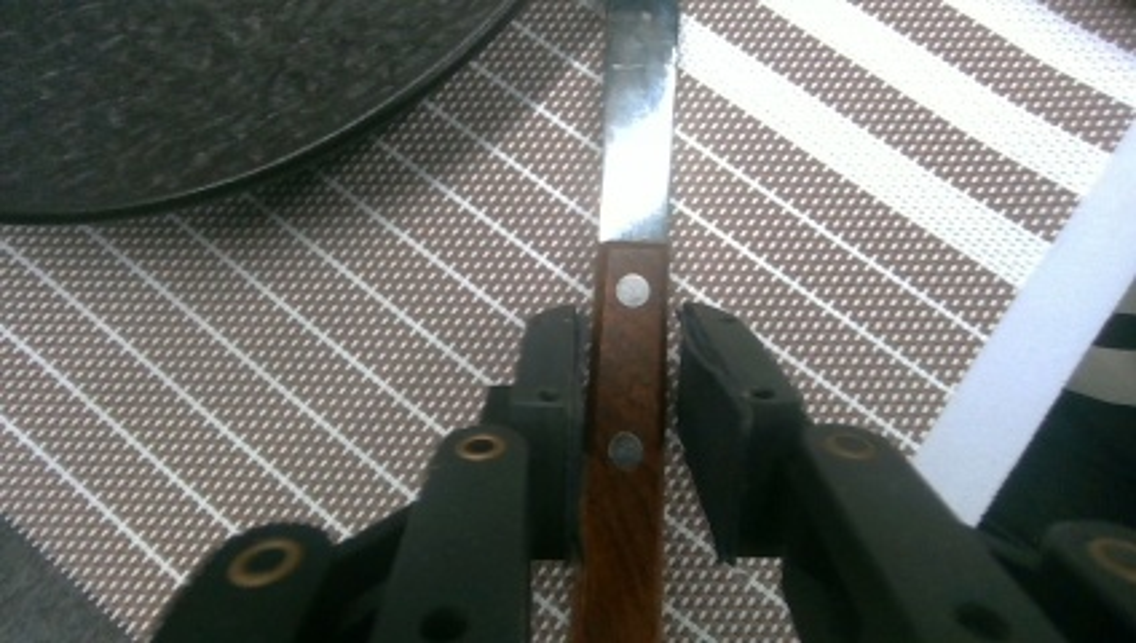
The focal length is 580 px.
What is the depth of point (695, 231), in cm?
11.8
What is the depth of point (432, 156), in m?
0.121
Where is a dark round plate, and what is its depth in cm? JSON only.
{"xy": [175, 97], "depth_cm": 10.7}
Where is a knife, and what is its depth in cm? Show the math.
Location: (617, 598)
Endpoints: (596, 320), (666, 322)
Size in the image = sqrt((666 - 596)^2 + (322 - 320)^2) = 70 px
Physical size ≈ 1.1 cm
Depth = focal length * physical size / size in the image = 580 * 1.1 / 70 = 9.1 cm
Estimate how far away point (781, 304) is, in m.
0.116
